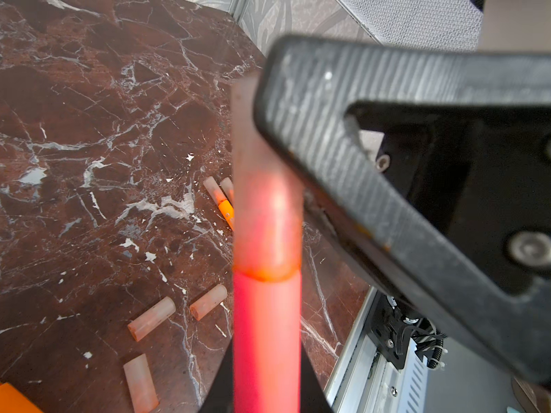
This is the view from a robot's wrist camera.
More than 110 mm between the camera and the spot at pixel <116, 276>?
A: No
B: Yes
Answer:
B: Yes
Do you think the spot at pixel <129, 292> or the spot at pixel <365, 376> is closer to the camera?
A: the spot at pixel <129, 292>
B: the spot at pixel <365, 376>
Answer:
A: the spot at pixel <129, 292>
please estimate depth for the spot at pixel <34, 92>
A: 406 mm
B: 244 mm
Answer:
B: 244 mm
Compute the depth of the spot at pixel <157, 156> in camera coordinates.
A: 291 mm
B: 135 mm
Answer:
A: 291 mm
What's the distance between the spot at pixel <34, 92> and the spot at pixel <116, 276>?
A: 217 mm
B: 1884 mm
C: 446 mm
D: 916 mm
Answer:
A: 217 mm
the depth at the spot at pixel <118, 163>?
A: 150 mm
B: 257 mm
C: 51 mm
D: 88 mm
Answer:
B: 257 mm
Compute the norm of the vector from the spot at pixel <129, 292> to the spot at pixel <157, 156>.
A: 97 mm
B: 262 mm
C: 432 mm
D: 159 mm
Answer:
D: 159 mm
